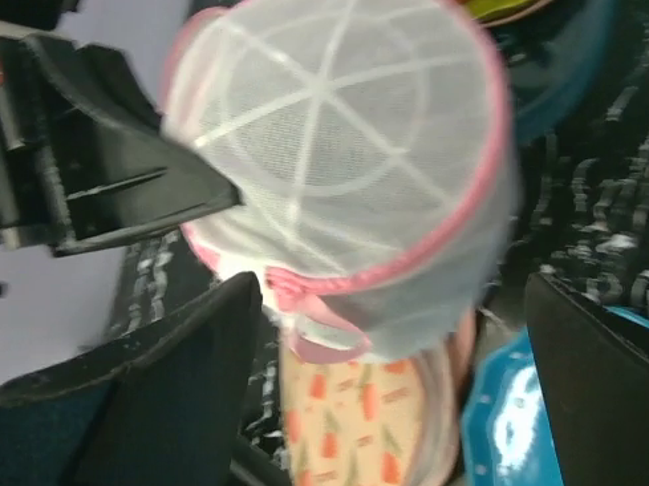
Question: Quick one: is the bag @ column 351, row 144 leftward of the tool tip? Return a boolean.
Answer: true

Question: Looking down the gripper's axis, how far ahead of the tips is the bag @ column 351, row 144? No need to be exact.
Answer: About 8 centimetres, forward only.

